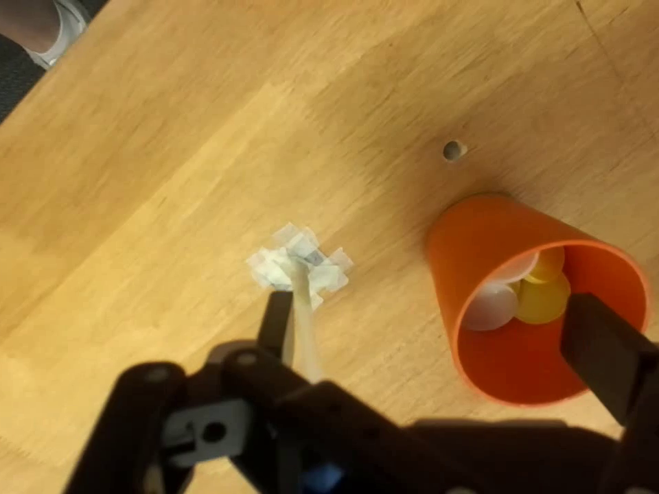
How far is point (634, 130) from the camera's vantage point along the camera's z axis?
0.820ft

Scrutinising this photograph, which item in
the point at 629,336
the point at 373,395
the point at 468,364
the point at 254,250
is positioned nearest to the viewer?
the point at 629,336

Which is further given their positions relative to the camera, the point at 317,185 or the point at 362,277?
the point at 362,277

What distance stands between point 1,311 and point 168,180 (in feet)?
0.39

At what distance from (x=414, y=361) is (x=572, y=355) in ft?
0.50

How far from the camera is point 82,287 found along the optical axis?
0.872ft

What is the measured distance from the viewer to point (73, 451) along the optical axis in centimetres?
31.3

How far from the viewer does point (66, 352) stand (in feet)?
0.93

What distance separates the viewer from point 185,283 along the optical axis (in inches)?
10.59

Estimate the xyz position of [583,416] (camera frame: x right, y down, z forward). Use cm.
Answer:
(16.8, 11.2, 33.2)

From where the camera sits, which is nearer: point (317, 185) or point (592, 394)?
point (317, 185)

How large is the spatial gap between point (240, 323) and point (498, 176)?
0.522 feet

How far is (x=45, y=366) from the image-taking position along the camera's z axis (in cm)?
28.6

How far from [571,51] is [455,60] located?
0.177ft

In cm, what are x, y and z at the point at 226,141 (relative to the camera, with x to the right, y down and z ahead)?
(-4.9, -5.0, 23.9)

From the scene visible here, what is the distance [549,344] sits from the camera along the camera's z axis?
0.23 m

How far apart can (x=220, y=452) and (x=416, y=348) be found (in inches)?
7.79

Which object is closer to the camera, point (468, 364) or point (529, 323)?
point (468, 364)

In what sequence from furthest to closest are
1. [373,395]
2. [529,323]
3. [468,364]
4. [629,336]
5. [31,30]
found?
[31,30], [373,395], [529,323], [468,364], [629,336]

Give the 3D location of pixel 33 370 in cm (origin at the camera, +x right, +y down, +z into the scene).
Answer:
(-16.8, 7.0, 28.6)

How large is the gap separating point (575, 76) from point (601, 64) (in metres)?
0.01

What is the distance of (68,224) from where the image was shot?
0.823ft

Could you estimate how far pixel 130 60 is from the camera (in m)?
0.22
